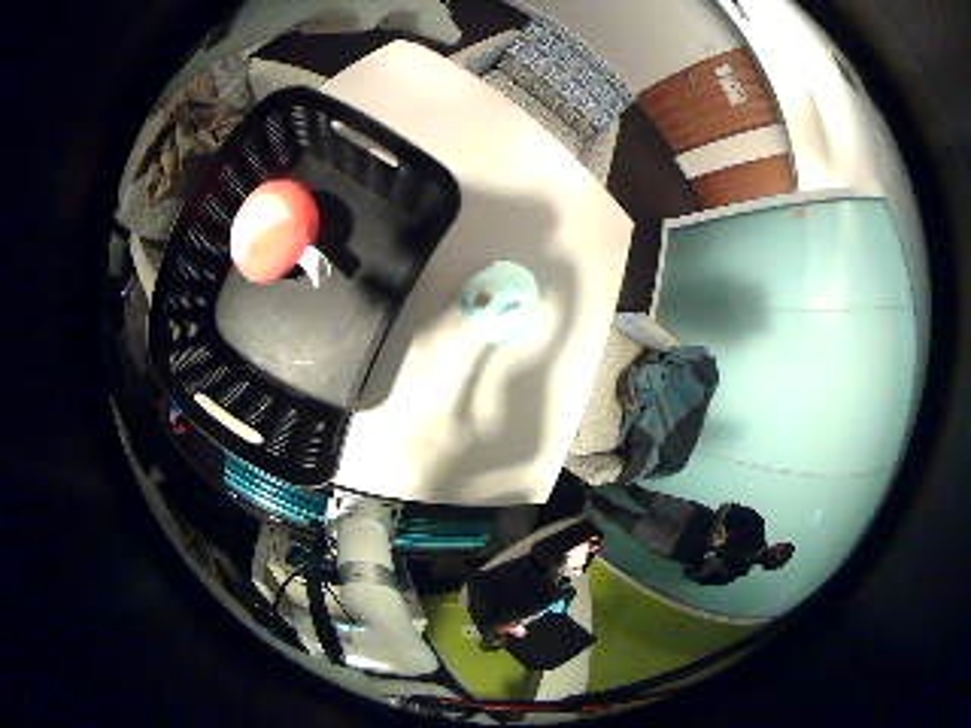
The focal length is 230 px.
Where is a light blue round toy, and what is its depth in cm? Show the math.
Pixel: (502, 295)
Edge pixels: (480, 273), (526, 325)
Span in the image = √((526 - 480)² + (325 - 273)²) = 69 px
Physical span ≈ 9.4 cm
Distance from the camera = focal length · physical span / span in the image = 230 · 9.4 / 69 = 31.3 cm
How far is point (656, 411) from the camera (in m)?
1.099
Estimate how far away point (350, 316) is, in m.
0.269
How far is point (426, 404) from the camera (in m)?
0.324
